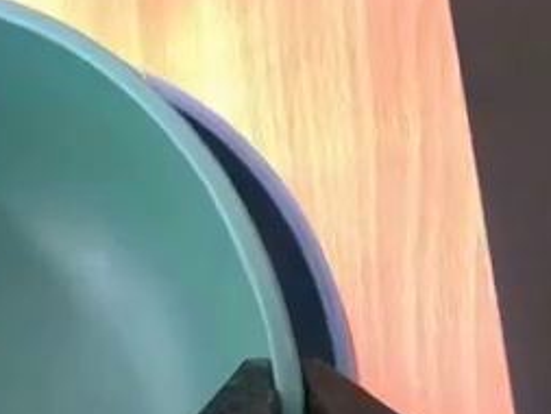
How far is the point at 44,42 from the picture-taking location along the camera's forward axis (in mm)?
112

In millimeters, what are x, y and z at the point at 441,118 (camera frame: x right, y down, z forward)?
(55, -29, 244)

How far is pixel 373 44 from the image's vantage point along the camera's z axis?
253mm

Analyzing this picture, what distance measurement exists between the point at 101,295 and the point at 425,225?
12.3 cm

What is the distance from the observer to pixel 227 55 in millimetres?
257

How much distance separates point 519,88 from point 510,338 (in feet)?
0.322

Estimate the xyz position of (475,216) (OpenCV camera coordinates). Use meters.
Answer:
(0.064, 0.004, 0.234)

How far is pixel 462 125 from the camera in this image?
0.243 metres

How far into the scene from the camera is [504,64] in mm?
291

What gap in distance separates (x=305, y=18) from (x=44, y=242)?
144 millimetres

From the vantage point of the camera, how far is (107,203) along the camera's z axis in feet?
0.461

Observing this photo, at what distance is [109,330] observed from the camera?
148 mm

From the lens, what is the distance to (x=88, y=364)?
148 mm

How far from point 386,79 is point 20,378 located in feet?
0.522

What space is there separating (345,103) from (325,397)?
171mm

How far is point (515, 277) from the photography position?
268 millimetres

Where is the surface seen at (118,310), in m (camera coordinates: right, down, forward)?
(-0.034, 0.022, 0.147)
